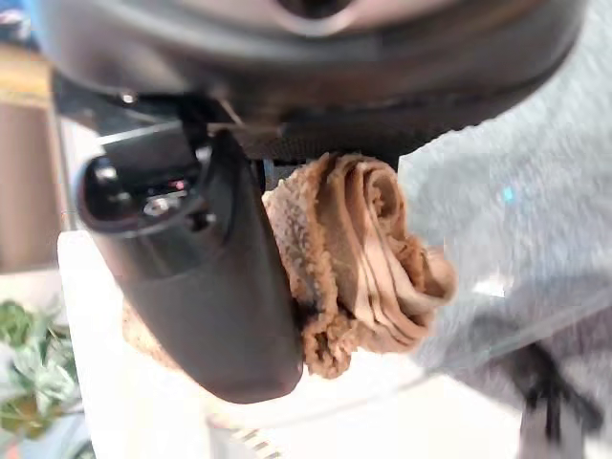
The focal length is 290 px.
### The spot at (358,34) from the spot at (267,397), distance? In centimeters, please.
Approx. 9.5cm

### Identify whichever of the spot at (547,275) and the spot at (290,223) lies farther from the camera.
The spot at (547,275)

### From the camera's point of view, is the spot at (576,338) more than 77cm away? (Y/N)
N

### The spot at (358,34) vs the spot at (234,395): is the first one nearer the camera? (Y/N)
Y

